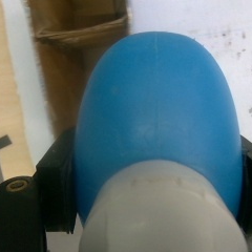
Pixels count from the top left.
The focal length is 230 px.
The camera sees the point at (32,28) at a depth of 0.235m.
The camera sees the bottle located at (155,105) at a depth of 0.073m.
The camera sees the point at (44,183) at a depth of 0.075m.
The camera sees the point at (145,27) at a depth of 0.378m.
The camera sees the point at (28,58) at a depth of 0.408m.
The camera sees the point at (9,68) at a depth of 0.421m.
